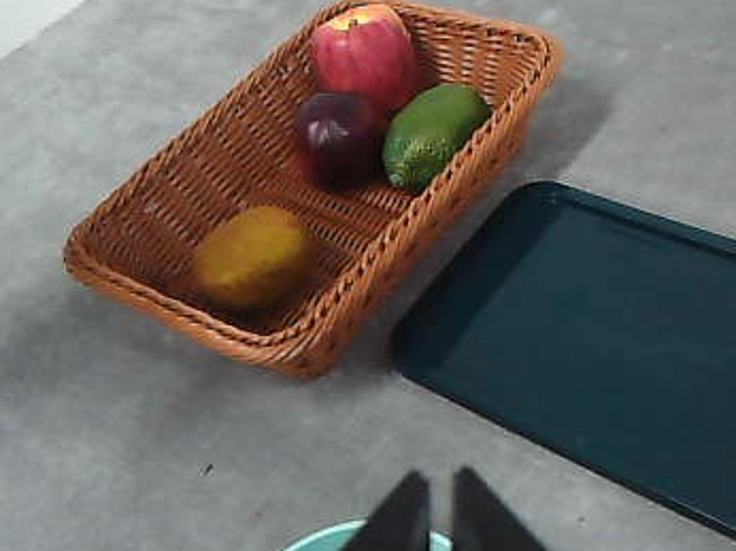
If the image is revealed gradually from the bottom up, which of the red apple or the yellowish fruit appears first?
A: the red apple
B: the yellowish fruit
B
If the arm was aimed at the yellowish fruit but stopped at the green fruit at (432, 132), on which side of its target did it miss, left or right?
A: right
B: left
A
To drag the yellowish fruit away from the centre of the photo, which way should it be pulled, left or right?
A: left
B: right
A
Which side of the dark tray at (696, 373) would you tap to send it toward the middle of the picture, right or left?
A: left
B: right
B
